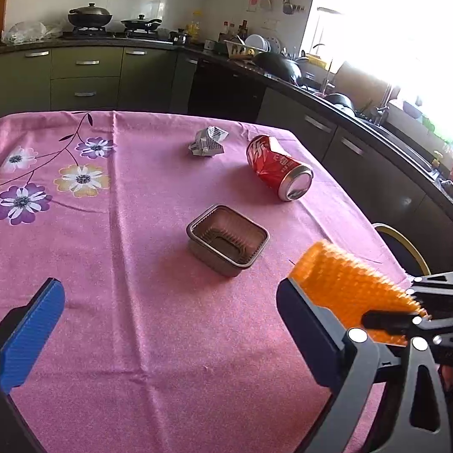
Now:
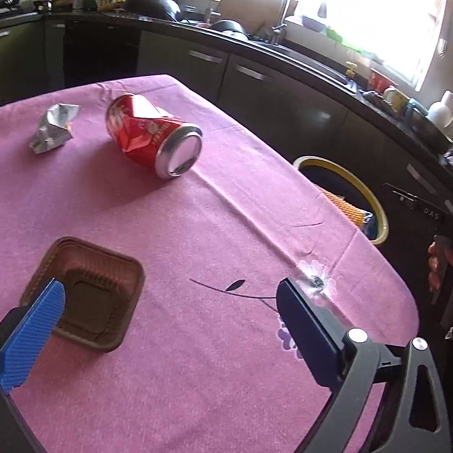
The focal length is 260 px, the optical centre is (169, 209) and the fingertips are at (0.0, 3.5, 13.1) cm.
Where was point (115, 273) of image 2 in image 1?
[246, 238]
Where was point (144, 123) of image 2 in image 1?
[277, 157]
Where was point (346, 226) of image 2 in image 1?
[398, 272]
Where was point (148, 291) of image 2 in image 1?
[262, 257]
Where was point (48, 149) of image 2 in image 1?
[202, 155]
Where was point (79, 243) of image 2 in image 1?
[230, 210]
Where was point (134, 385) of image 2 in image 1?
[242, 307]
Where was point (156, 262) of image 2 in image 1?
[270, 243]
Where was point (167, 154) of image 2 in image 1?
[289, 181]
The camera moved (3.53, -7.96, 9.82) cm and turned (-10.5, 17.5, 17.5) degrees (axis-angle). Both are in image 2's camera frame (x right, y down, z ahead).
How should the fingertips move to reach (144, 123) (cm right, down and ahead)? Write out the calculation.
Match in image 1: (277, 157)
Lens distortion: too large to triangulate
Depth ≈ 24.8 cm
Right of the camera ≈ -2.6 cm
Down from the camera ≈ -8.6 cm
From the fingertips = (right, down, depth) - fingertips = (-2.6, -8.6, 24.8) - (0.0, 3.5, 13.1) = (-2.6, -12.1, 11.7) cm
Is that point where the fingertips would close? no
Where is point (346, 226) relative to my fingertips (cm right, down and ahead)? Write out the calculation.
Match in image 1: (398, 272)
Lens distortion: too large to triangulate
Depth ≈ 27.4 cm
Right of the camera ≈ 22.5 cm
Down from the camera ≈ 2.1 cm
From the fingertips = (right, down, depth) - fingertips = (22.5, 2.1, 27.4) - (0.0, 3.5, 13.1) = (22.5, -1.4, 14.3) cm
Is that point where the fingertips would close? no
